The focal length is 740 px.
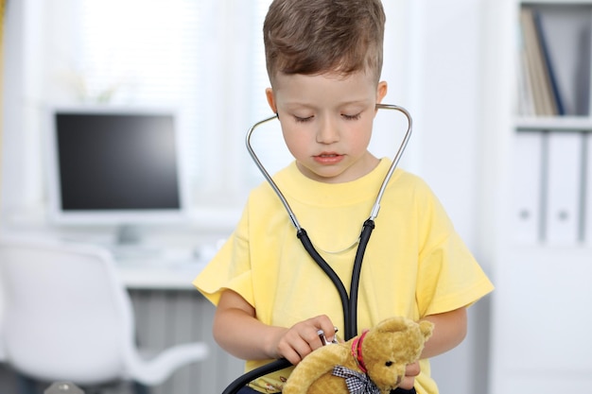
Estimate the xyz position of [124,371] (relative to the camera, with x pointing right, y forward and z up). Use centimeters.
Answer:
(-50, 216, -51)

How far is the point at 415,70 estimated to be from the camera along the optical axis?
105 inches

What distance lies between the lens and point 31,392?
253 centimetres

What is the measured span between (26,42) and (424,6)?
5.40 ft

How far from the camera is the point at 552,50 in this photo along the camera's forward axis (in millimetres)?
2506

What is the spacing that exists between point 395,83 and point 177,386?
1504 millimetres

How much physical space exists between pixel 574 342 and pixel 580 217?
40cm

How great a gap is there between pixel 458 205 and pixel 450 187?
70mm

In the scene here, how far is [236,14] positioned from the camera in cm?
315

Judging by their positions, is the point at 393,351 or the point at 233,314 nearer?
the point at 393,351

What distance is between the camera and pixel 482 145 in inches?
102

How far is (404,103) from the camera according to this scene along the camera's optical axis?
2748mm

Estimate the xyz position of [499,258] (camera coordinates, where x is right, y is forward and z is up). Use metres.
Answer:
(0.64, 2.32, -0.19)

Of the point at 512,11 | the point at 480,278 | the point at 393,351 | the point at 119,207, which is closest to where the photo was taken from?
the point at 393,351

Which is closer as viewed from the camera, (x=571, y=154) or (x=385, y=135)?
(x=571, y=154)

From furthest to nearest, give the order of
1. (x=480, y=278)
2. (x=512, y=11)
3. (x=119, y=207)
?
(x=119, y=207)
(x=512, y=11)
(x=480, y=278)

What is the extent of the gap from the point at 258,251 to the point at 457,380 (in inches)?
74.4

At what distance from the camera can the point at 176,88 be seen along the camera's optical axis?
3.19 meters

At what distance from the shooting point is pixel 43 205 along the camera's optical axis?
10.5 feet

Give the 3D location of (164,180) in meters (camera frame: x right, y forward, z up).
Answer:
(-0.49, 2.76, 0.06)

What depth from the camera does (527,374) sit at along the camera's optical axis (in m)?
2.37

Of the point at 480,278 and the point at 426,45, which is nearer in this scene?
the point at 480,278

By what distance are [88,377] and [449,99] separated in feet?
5.03
